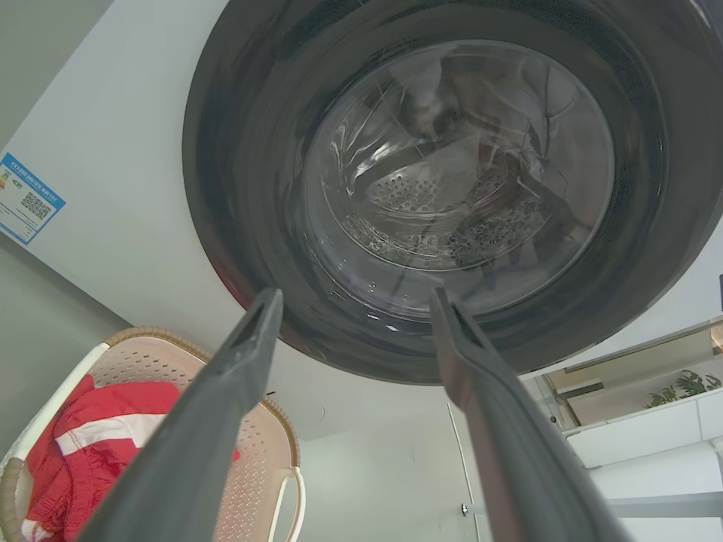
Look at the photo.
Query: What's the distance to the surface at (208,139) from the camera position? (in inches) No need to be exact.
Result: 12 inches
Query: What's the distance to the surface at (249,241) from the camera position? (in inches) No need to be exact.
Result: 14 inches
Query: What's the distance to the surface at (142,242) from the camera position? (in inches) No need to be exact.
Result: 15 inches
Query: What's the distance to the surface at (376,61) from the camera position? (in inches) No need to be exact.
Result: 11 inches
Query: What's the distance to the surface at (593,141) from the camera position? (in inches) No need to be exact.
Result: 12 inches
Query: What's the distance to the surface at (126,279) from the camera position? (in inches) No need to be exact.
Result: 17 inches
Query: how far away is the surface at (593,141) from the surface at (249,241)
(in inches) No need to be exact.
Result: 13 inches
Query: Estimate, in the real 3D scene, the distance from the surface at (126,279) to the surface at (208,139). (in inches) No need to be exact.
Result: 9 inches
